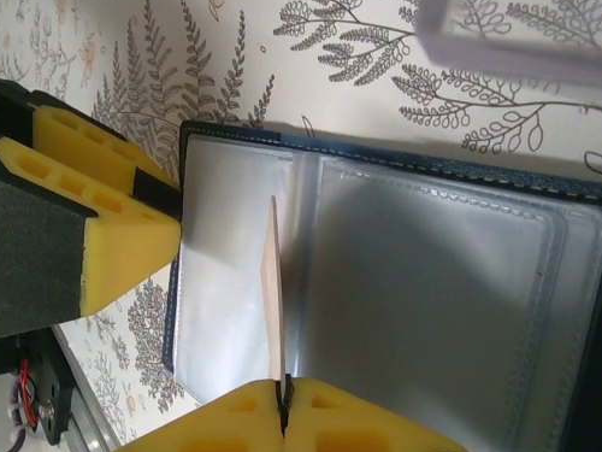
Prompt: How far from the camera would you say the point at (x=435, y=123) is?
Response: 109 mm from the camera.

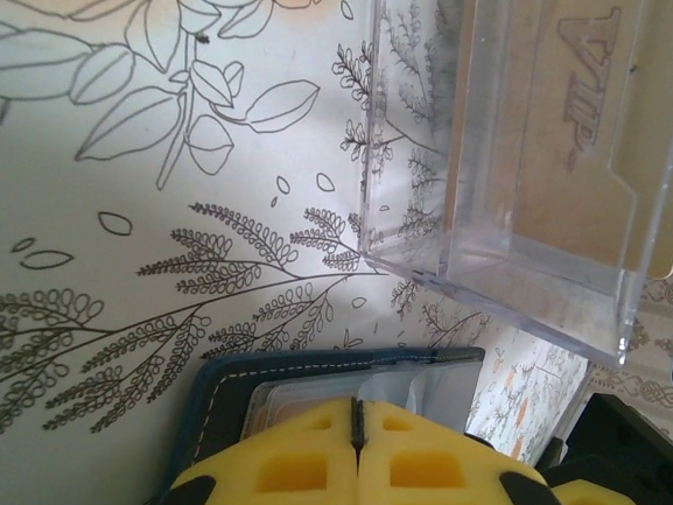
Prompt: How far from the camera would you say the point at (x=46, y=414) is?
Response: 66 mm from the camera.

